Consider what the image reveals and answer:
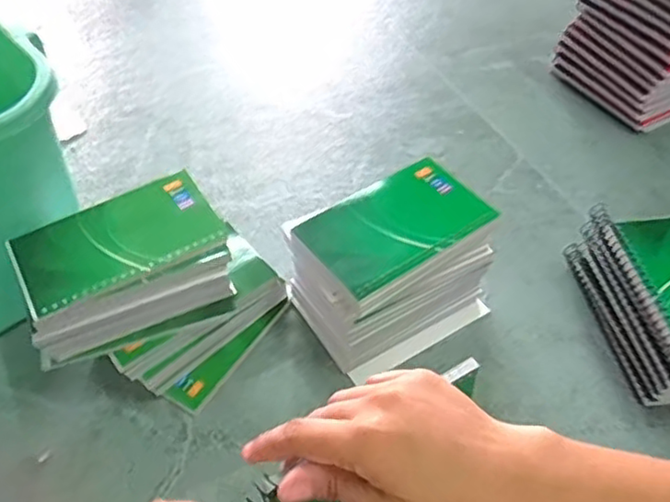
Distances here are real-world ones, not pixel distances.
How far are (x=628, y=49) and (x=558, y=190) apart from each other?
171 mm

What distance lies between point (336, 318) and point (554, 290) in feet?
0.66

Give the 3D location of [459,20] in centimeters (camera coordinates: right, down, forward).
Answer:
(15.7, -29.0, 82.2)

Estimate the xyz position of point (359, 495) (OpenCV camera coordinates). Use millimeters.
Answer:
(11, 111, 298)

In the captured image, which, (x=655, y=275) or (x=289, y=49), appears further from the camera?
(x=289, y=49)

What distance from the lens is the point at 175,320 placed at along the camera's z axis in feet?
1.52

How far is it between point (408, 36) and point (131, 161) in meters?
0.37

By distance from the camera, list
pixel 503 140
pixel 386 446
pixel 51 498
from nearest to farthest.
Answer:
1. pixel 386 446
2. pixel 51 498
3. pixel 503 140

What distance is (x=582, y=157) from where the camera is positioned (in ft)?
2.15

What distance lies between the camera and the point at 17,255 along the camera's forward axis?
0.45 metres

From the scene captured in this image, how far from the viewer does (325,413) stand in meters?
0.32

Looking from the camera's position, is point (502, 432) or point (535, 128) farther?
point (535, 128)

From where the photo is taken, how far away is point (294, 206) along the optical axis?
2.031 feet

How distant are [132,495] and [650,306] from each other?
1.235ft

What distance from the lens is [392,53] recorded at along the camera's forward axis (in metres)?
0.79

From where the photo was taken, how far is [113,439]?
465 mm

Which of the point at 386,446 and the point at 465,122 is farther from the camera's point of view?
the point at 465,122

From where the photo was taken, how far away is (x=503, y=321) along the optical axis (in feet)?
1.76

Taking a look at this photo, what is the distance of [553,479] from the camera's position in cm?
28.8

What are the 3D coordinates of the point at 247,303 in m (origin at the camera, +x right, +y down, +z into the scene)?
(-0.066, 0.039, 0.488)

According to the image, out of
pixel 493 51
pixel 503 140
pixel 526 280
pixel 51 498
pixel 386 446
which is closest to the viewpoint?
pixel 386 446

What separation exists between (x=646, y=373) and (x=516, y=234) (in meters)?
0.16

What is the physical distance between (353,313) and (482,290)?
0.496 feet
